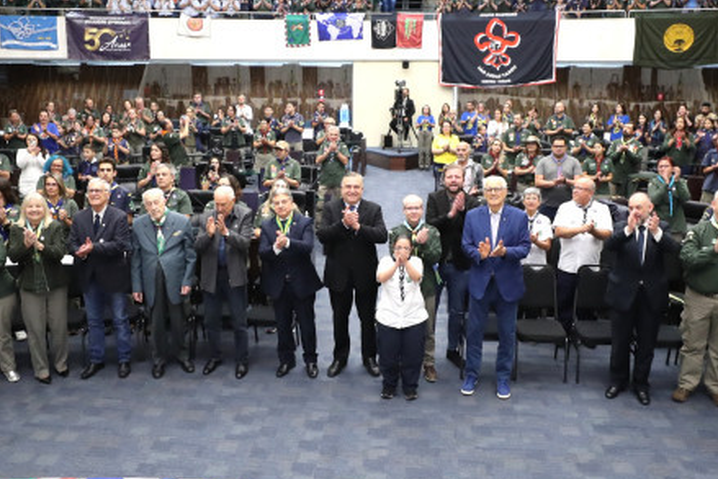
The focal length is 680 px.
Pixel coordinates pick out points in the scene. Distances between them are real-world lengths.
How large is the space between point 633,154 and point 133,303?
8094 mm

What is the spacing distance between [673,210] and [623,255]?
200cm

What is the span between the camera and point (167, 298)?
6.33 meters

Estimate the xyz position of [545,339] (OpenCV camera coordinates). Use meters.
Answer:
(1.61, 0.86, 5.93)

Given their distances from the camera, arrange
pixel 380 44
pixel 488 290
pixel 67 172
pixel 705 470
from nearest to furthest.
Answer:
1. pixel 705 470
2. pixel 488 290
3. pixel 67 172
4. pixel 380 44

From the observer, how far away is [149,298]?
20.8ft

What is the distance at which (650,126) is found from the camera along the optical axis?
1561 cm

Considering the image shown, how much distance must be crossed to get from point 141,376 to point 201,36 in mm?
13923

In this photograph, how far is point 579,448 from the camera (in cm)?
508

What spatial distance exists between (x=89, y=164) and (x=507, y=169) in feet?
22.2

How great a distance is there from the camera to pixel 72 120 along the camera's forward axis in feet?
47.8

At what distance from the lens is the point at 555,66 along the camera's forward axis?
1743 cm

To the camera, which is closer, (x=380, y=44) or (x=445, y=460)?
(x=445, y=460)

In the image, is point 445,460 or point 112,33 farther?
point 112,33

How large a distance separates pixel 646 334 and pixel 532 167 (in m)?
4.96

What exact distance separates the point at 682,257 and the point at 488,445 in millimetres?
2208

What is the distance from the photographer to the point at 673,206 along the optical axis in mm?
7232

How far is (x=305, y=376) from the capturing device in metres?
6.34

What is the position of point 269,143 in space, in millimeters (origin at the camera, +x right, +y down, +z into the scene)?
(-1578, -1703, 11984)

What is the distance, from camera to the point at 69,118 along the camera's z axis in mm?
14464

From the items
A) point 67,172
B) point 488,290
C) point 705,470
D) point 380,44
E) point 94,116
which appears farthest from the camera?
point 380,44

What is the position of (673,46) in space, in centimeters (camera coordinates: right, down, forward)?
(777, -479, 1676)

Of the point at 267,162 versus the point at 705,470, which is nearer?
the point at 705,470
